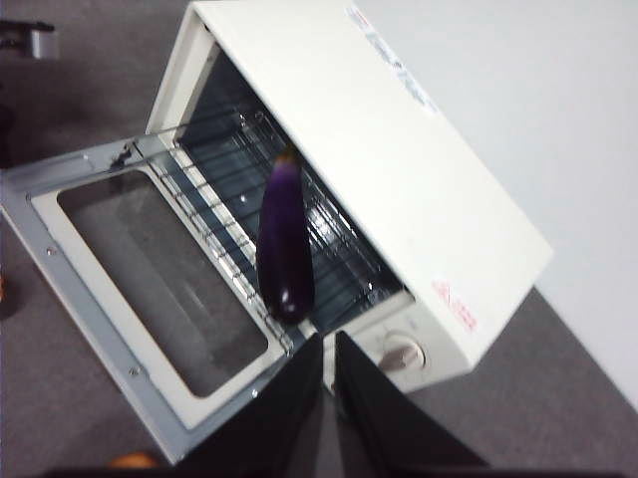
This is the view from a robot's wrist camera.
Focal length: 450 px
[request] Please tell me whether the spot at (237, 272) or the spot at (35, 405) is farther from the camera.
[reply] spot at (237, 272)
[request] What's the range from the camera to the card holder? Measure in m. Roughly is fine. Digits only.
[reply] Card holder not found.
